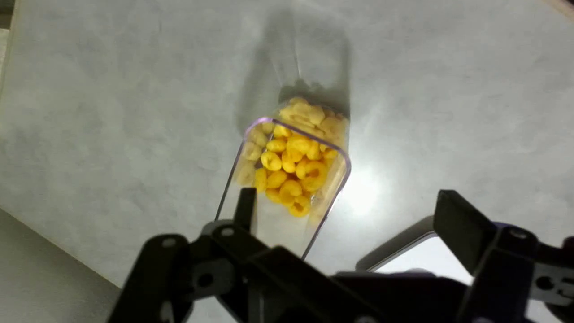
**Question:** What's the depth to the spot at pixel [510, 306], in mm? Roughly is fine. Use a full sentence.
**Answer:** The estimated depth of the spot at pixel [510, 306] from the camera is 74 millimetres.

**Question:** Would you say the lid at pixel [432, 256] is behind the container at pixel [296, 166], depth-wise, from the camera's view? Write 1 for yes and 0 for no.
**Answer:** 1

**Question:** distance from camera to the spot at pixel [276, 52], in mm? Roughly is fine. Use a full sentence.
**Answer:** Looking through the camera, the spot at pixel [276, 52] is about 419 millimetres away.

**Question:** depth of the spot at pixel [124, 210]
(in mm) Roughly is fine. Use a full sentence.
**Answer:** The range from the camera to the spot at pixel [124, 210] is 575 millimetres.

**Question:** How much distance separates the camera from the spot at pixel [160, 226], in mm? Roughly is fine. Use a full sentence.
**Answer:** Seen from the camera, the spot at pixel [160, 226] lies at a depth of 572 millimetres.

